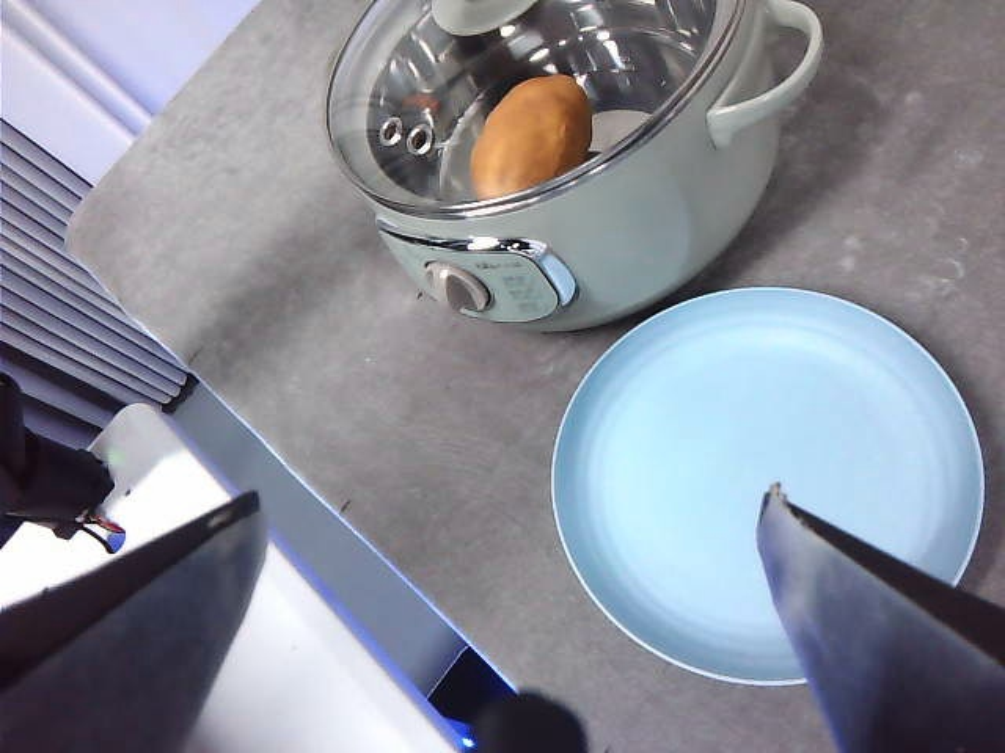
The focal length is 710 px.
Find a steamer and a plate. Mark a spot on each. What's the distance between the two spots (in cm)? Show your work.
Steamer: pixel (628, 206), depth ~ 34.1 cm
Plate: pixel (754, 455), depth ~ 36.9 cm
Difference in the image plane ~ 14.2 cm
Depth difference = 36.9 - 34.1 = 2.8 cm
Straight-line distance = sqrt(difference in the image plane**2 + depth difference**2) = sqrt(14.2**2 + 2.8**2) = 14.5 cm
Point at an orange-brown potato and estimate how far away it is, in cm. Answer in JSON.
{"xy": [533, 137], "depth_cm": 39.4}
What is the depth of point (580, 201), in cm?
33.0
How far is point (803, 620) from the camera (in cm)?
11.6
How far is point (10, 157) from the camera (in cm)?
122.6
